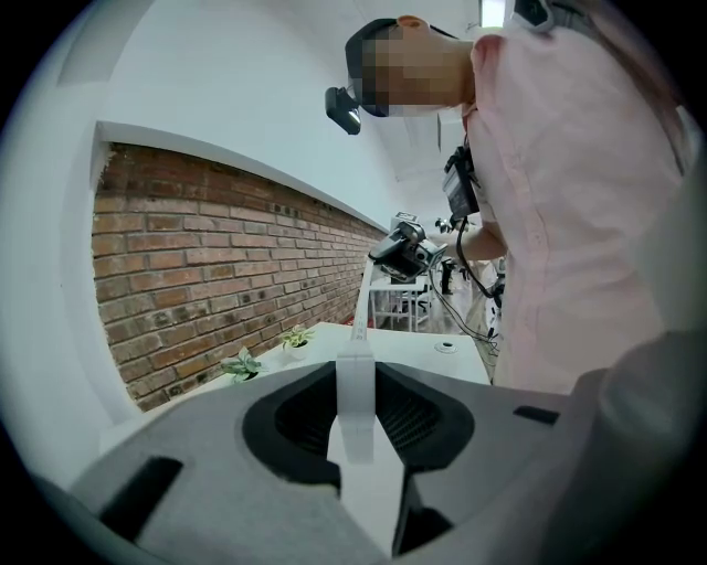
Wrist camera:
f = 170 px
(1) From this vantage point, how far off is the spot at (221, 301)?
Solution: 510 mm
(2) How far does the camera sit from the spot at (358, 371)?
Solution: 97 mm
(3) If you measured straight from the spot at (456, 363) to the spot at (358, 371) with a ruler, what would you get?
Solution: 403 mm
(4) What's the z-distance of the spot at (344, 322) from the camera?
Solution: 1347 mm
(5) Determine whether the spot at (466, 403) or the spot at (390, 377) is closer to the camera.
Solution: the spot at (466, 403)
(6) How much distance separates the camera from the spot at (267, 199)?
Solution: 694 mm
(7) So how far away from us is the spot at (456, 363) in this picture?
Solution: 360 mm
